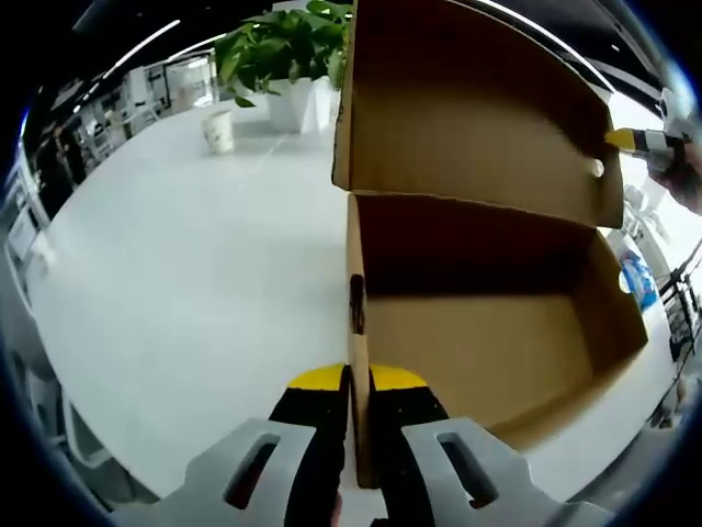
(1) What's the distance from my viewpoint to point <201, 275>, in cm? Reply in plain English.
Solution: Roughly 20.0 cm from the viewpoint.
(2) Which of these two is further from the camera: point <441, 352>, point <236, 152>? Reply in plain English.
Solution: That's point <236, 152>.
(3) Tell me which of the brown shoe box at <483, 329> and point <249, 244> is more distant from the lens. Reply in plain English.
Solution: Point <249, 244> lies farther out.
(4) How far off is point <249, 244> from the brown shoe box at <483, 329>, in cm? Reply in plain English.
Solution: It's about 24.7 cm.
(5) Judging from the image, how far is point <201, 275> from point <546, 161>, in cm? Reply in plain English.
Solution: About 36.5 cm apart.
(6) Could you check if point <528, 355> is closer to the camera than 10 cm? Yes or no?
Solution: no
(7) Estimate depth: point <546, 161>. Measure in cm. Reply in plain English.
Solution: Point <546, 161> sits about 15.5 cm away.
